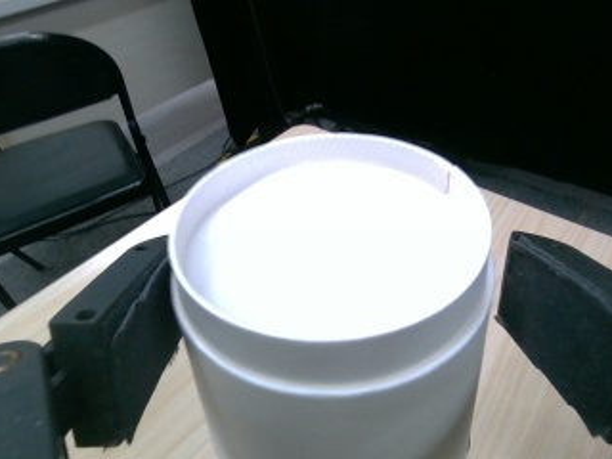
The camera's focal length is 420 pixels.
How far is the point at (567, 385) away from the point at (102, 169)?
A. 71.7 cm
B. 231.8 cm
C. 106.0 cm
D. 156.8 cm
C
Which of the point at (16, 276) and the point at (567, 385) is the camera farther from?
A. the point at (16, 276)
B. the point at (567, 385)
A
Is the point at (102, 169) more distant from the camera than 200 cm?
A. Yes
B. No
B
